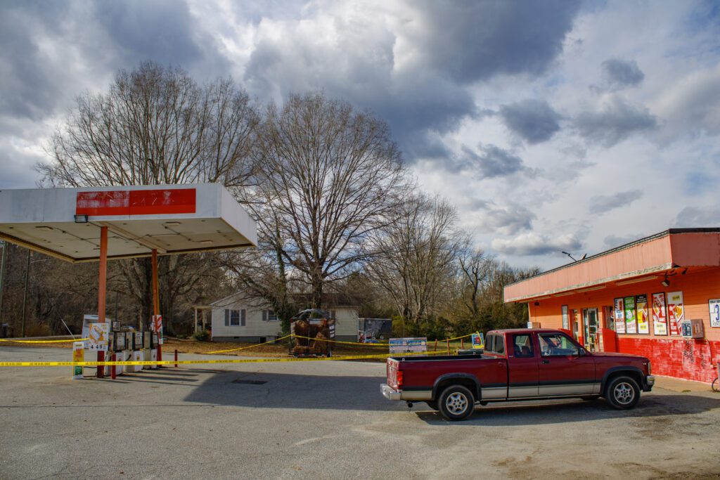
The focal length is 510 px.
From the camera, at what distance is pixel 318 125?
32094 mm

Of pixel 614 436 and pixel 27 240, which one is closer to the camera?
pixel 614 436

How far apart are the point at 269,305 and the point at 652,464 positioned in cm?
2819

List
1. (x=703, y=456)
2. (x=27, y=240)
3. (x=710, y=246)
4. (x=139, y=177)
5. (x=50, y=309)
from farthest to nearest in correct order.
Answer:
(x=50, y=309) > (x=139, y=177) > (x=27, y=240) > (x=710, y=246) > (x=703, y=456)

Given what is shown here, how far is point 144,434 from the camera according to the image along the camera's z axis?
8.88 meters

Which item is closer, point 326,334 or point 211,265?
point 326,334

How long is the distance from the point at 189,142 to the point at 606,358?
27.8m

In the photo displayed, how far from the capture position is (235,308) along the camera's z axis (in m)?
35.1

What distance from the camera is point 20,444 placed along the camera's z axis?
8.05m

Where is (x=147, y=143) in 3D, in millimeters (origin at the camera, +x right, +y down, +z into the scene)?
(-12785, -5833, 30719)

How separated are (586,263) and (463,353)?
8.32 m

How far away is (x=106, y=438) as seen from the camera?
28.0ft

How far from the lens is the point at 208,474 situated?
6.61m

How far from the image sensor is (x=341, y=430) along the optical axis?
9344 mm

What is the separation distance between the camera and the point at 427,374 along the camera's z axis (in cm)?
990

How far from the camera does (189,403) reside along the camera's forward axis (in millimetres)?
12078

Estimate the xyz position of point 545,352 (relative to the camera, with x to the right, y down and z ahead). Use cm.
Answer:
(383, 233, 1057)

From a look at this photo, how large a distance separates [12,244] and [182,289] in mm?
25687

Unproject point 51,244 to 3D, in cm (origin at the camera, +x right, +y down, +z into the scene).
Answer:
(-1072, 15, 1777)

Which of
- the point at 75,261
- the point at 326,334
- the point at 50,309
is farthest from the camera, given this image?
the point at 50,309

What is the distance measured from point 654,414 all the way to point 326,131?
25.5 meters

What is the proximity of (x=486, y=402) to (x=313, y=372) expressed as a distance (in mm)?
9421

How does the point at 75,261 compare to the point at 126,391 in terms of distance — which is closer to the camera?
the point at 126,391
